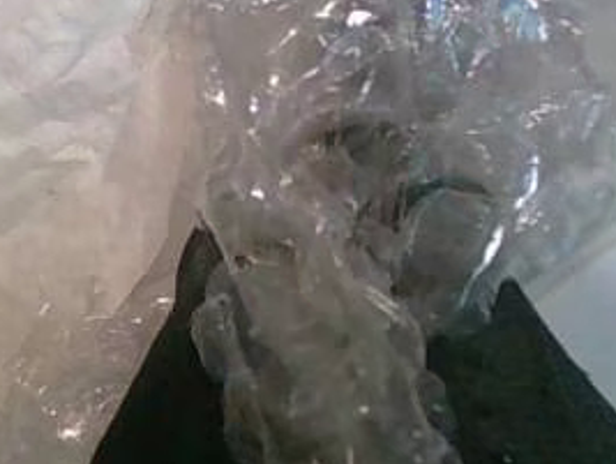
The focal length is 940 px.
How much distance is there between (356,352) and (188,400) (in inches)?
0.49

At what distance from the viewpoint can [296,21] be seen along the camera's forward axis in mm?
74

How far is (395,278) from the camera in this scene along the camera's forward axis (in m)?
0.067

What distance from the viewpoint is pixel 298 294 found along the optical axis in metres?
0.065

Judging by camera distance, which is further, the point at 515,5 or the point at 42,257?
the point at 42,257

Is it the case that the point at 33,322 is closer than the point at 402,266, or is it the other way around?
the point at 402,266

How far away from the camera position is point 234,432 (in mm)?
64

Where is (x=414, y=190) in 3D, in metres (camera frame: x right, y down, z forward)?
(0.008, -0.003, 0.069)

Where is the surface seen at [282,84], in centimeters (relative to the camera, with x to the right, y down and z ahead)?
(-0.2, -1.1, 7.2)

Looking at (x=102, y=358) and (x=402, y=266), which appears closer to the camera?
(x=402, y=266)

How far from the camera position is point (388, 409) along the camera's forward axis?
6.2cm

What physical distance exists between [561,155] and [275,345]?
30mm

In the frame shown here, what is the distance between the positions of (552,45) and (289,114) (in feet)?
0.076

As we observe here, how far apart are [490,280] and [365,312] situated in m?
0.011

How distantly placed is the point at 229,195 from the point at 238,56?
0.49 inches

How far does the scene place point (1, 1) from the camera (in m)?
0.118

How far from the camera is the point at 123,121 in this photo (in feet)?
0.362

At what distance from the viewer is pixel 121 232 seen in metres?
0.107

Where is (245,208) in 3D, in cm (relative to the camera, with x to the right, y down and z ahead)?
(-0.5, -0.2, 6.8)

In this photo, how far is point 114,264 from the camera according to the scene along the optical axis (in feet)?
0.352
